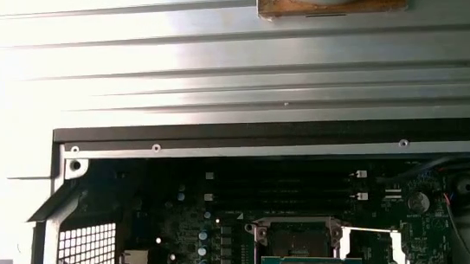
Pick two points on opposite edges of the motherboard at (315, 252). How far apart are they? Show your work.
Real size ~ 31.1 cm
Edge pixels: (131, 248), (450, 256)
Apparent size = sqrt((450 - 131)**2 + (256 - 248)**2) = 319 px
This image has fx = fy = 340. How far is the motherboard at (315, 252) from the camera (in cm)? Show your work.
Distance = focal length * real size / apparent size = 340 * 31.1 / 319 = 33.1 cm
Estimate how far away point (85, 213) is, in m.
0.234
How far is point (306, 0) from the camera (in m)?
0.364
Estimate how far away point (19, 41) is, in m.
0.396
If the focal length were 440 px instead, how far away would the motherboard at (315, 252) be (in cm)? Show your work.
Distance = focal length * real size / apparent size = 440 * 31.1 / 319 = 42.9 cm
